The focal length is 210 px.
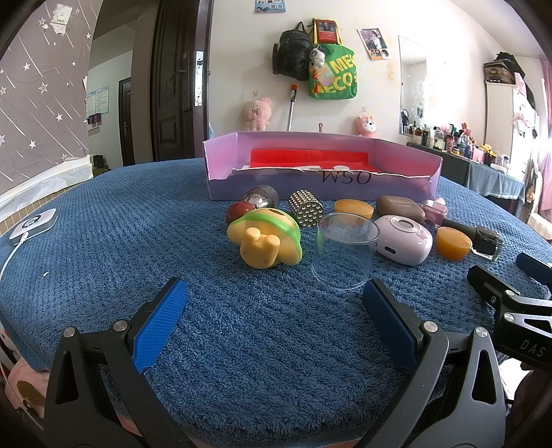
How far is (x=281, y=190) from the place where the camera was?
0.230 m

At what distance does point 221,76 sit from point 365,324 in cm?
150.4

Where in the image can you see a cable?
[23,237]

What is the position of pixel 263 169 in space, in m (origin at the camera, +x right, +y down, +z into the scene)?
(-0.011, -0.051, 0.211)

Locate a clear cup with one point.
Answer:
(344,253)

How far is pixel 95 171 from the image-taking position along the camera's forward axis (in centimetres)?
291.8

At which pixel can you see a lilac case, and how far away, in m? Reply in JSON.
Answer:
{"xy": [403, 239], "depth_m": 0.125}

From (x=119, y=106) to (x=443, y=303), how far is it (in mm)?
4475

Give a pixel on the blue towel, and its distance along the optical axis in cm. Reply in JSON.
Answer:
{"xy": [138, 220], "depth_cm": 19.3}

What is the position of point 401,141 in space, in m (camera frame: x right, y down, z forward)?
(0.998, -0.620, 1.376)

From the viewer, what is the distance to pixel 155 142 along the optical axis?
122.3cm

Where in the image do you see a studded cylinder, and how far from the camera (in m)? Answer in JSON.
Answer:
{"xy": [306, 208], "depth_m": 0.179}

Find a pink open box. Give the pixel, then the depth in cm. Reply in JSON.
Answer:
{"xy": [321, 177], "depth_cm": 21.8}

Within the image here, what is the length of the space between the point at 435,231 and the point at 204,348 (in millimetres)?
222

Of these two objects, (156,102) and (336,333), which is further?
(156,102)

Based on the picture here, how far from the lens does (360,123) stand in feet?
4.152

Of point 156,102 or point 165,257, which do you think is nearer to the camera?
point 165,257

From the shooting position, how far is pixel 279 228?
12.0cm

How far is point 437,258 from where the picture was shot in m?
0.135

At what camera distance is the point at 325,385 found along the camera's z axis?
0.207 feet

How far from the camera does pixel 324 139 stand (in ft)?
1.344

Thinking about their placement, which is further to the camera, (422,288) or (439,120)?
(439,120)

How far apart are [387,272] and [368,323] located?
48mm
